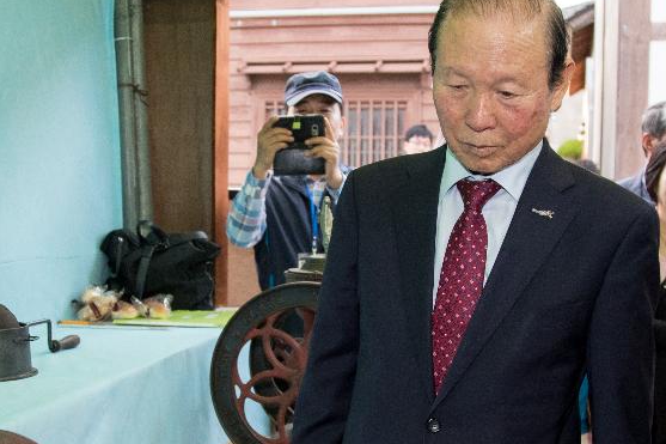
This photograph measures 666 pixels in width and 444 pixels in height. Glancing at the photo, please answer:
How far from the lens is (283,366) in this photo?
251cm

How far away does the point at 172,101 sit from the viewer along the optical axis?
4344 mm

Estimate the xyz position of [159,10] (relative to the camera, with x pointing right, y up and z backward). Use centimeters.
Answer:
(-75, 91, -437)

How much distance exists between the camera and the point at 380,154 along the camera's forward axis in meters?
9.69

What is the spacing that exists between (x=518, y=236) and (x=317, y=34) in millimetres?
8255

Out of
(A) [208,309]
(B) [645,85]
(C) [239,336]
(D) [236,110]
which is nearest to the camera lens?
(C) [239,336]

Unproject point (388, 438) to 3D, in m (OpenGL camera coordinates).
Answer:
(0.09, -0.36, -1.64)

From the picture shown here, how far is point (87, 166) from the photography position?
3778 mm

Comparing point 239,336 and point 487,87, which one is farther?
point 239,336

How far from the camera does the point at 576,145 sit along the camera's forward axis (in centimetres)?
712

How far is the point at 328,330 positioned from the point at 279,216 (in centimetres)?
202

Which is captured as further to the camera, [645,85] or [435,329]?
[645,85]

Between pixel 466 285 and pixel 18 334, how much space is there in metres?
1.14

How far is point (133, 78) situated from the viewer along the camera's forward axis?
4.17 metres

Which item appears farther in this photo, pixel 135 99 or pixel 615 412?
pixel 135 99

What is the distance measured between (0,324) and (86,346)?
546 mm

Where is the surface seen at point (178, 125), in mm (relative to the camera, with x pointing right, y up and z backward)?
(-669, 414, -4339)

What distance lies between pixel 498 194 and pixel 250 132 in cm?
847

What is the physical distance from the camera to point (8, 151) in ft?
10.3

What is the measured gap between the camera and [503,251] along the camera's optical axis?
1.63 meters

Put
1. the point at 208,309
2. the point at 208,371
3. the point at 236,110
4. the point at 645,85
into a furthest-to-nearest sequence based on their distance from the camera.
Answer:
the point at 236,110 > the point at 645,85 > the point at 208,309 > the point at 208,371

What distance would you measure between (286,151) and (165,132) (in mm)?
1158

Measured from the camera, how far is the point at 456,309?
167cm
